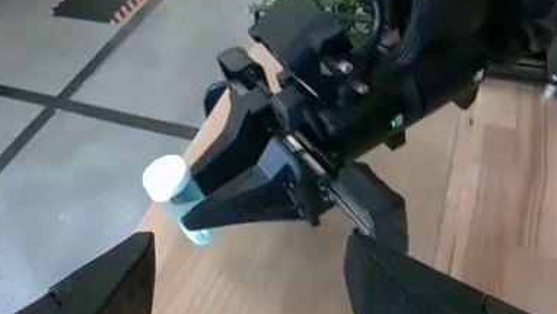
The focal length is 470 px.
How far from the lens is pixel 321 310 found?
0.284 m

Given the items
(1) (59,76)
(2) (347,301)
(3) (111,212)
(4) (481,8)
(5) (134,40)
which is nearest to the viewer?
(4) (481,8)

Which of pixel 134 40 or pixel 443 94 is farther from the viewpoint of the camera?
pixel 134 40

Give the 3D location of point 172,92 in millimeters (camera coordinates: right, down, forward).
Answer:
(-462, -278, 2019)

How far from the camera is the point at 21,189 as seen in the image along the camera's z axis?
1.666m

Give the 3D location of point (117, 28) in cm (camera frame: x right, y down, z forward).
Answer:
(-85.7, -68.2, 244.0)

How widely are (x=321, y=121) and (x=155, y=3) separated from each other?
2.578 m

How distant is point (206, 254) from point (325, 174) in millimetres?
107

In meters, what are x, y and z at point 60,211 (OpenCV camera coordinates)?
(-0.772, 0.190, 1.582)

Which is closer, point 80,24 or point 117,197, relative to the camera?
point 117,197

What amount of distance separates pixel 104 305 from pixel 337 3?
48.4 cm

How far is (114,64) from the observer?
219.8 centimetres

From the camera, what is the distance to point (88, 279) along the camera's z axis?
7.5 centimetres

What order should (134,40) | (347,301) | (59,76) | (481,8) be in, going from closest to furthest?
(481,8) → (347,301) → (59,76) → (134,40)

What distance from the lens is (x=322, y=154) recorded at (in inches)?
10.23

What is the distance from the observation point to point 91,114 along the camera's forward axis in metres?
1.957

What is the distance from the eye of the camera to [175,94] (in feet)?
6.592

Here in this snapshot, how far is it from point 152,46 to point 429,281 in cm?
236.7

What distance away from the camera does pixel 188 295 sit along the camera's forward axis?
29.1 centimetres

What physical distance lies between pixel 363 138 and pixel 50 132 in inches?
75.42

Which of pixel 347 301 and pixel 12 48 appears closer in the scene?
pixel 347 301

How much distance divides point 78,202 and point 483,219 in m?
1.439

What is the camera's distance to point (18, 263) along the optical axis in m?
1.437
